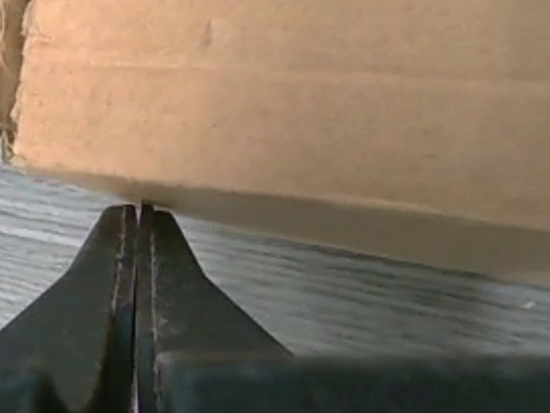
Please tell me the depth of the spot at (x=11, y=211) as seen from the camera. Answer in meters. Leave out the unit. 0.196
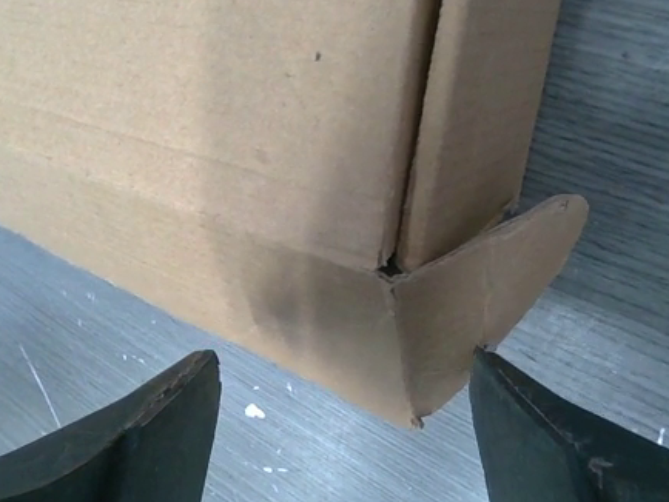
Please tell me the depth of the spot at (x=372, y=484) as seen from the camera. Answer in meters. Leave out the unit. 0.226
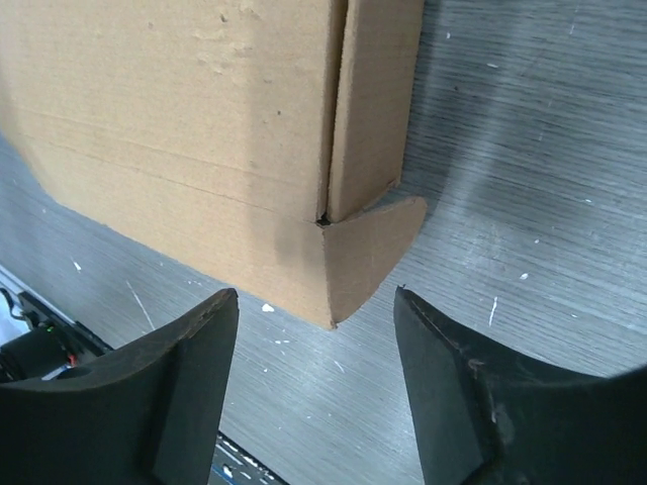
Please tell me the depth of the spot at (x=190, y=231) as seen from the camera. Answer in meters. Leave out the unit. 0.187
